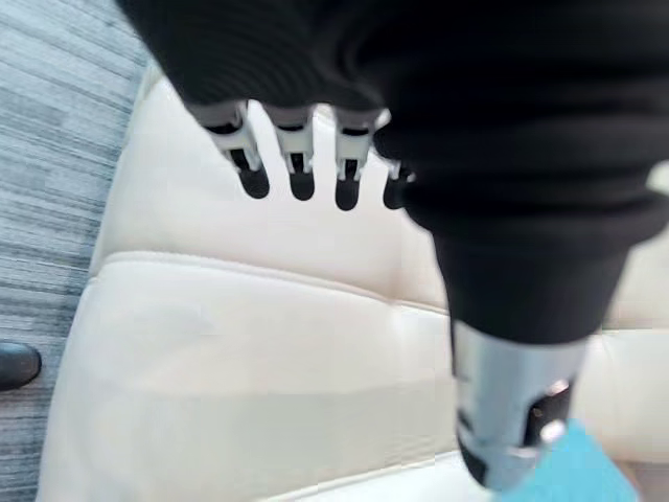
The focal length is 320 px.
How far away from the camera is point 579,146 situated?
0.043 m

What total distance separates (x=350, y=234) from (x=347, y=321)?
9.3 cm

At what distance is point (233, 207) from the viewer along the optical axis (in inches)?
10.62

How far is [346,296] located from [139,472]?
20.7cm

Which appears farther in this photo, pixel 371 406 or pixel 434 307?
pixel 434 307

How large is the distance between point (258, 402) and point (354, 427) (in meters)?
0.104

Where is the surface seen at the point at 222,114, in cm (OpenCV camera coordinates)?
(-3.4, -4.1, 8.9)

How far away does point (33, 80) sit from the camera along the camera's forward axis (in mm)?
514

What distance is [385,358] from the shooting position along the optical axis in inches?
13.46

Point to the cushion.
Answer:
[570,479]

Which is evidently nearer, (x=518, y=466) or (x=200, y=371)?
(x=518, y=466)

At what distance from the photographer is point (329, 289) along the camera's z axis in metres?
0.313

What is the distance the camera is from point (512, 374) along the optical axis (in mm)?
68

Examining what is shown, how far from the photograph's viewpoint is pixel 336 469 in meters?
0.283

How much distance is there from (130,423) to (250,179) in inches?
6.99

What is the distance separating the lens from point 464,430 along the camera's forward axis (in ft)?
0.300

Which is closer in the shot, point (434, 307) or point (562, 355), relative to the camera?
point (562, 355)

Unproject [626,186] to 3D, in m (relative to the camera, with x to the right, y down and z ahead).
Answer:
(0.043, -0.011, 0.047)
